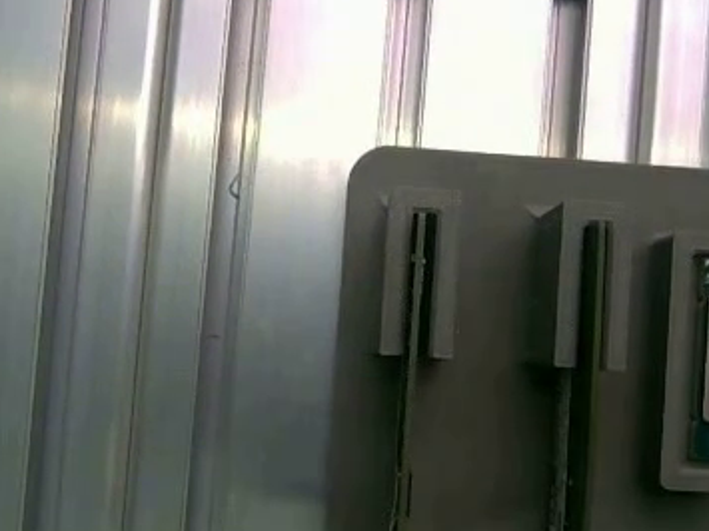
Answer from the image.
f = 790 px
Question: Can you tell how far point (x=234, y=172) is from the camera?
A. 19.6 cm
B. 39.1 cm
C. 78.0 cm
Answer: A. 19.6 cm

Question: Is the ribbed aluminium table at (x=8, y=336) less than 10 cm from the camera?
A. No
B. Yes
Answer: A. No

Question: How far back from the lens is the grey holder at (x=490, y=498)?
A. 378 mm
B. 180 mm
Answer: B. 180 mm

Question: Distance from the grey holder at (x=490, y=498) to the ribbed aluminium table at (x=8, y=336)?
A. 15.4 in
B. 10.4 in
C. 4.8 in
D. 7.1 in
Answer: C. 4.8 in

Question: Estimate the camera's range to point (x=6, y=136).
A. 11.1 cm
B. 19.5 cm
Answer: B. 19.5 cm

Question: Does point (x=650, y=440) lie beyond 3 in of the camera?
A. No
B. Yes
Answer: B. Yes

